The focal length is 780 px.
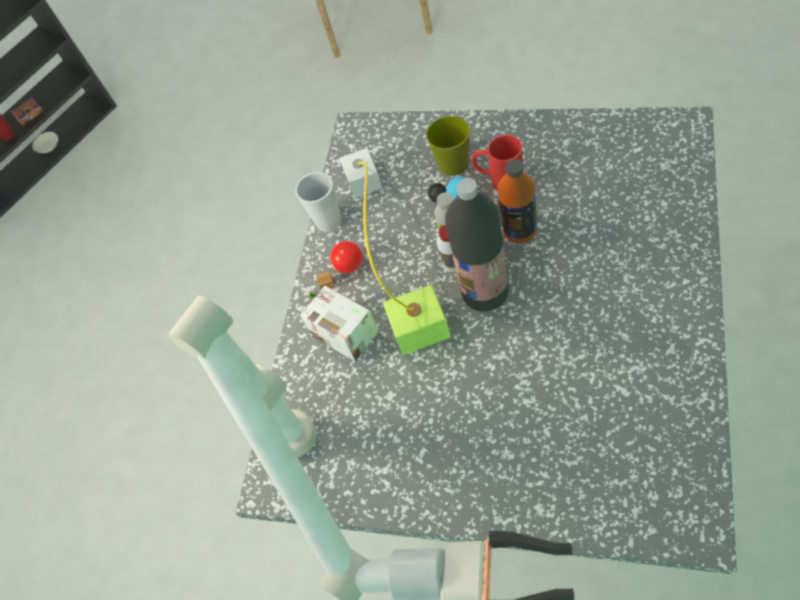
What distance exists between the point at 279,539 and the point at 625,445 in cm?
123.2

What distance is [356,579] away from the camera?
1.106 m

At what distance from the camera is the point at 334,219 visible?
157.1cm

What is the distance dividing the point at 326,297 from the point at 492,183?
42.0cm

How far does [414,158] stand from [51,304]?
5.601 feet

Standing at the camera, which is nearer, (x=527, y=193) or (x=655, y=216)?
(x=527, y=193)

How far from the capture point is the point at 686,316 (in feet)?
4.455

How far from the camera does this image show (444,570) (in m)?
1.080

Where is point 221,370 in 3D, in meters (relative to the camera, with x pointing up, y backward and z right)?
(-0.094, -1.047, -0.238)

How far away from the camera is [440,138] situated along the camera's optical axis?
63.03 inches

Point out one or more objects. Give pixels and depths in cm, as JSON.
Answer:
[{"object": "bottle", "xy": [477, 248], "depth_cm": 126.3}, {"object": "cup", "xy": [449, 137], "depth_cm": 160.6}]

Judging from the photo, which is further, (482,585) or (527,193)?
(527,193)

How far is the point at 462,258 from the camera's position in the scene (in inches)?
51.17

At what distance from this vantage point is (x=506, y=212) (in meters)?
1.427

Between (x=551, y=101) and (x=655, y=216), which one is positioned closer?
(x=655, y=216)

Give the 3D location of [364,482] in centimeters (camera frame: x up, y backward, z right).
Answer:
(-30.5, -131.2, -5.9)

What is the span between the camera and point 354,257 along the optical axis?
149.3 cm

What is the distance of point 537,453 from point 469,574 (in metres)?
0.281
